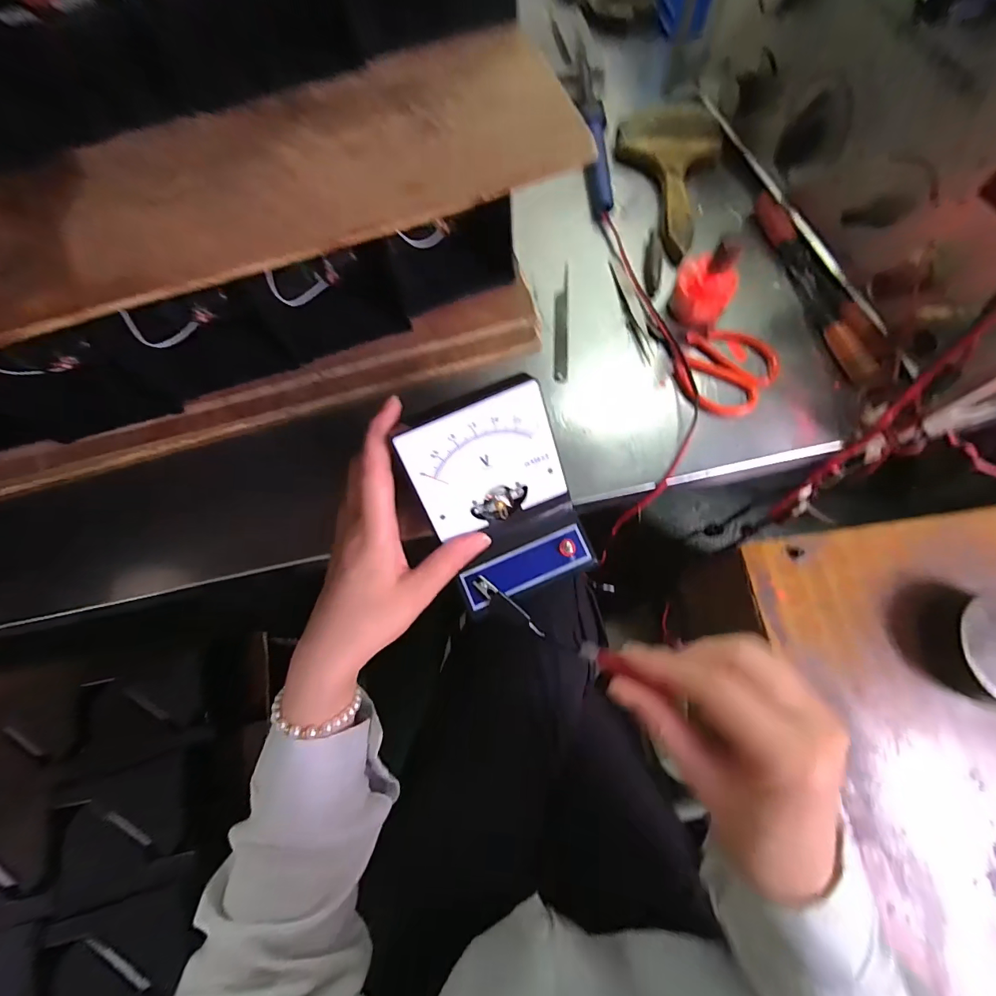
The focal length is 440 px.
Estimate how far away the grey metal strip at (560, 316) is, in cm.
38.8
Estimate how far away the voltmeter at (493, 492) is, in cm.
28.1
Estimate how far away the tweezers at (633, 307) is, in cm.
38.8
